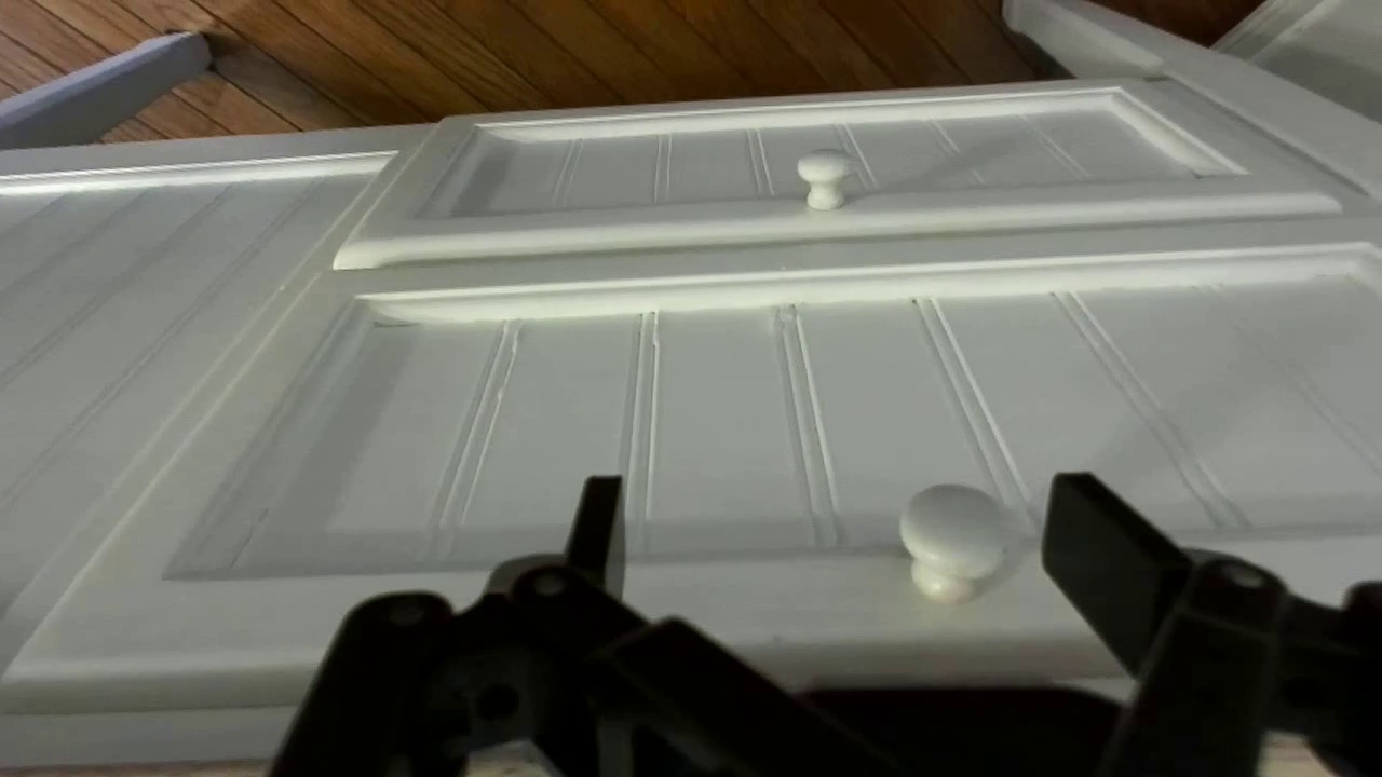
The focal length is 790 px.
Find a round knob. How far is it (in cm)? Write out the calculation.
Pixel: (827, 165)
Endpoints: (825, 150), (825, 208)
Apparent size = 208 - 150 = 58 px
True size: about 2.8 cm
Depth = focal length * true size / apparent size = 790 * 2.8 / 58 = 38.1 cm
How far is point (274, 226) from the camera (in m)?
0.48
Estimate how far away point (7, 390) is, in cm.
33.6
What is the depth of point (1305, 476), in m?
0.23
